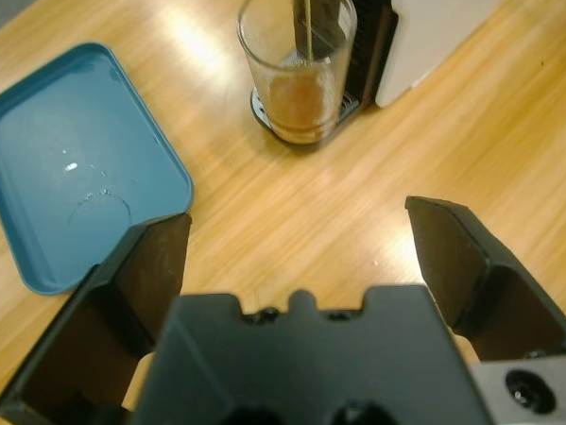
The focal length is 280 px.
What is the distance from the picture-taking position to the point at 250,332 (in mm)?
49

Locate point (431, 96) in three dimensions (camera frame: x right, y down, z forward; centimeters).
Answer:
(14.6, -11.3, 27.8)

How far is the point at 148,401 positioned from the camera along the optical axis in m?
0.041

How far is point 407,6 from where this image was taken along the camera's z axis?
0.570 feet

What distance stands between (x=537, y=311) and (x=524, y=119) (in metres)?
0.288

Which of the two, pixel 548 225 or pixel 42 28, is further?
pixel 42 28

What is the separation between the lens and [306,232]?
0.249m

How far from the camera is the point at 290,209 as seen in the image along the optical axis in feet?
0.844

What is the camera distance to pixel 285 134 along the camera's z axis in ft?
0.799

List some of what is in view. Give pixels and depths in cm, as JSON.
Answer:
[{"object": "coffee", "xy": [299, 104], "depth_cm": 20.2}]

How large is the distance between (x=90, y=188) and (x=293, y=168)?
0.644 feet

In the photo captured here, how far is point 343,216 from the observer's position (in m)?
0.250

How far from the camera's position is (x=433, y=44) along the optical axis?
0.242 m

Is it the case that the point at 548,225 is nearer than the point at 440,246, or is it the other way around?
the point at 440,246

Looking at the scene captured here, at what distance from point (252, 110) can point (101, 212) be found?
0.562 feet

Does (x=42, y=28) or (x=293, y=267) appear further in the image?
(x=42, y=28)

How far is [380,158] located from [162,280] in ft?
0.742

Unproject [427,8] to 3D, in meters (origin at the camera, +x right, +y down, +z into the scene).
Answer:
(0.096, -0.136, 0.190)
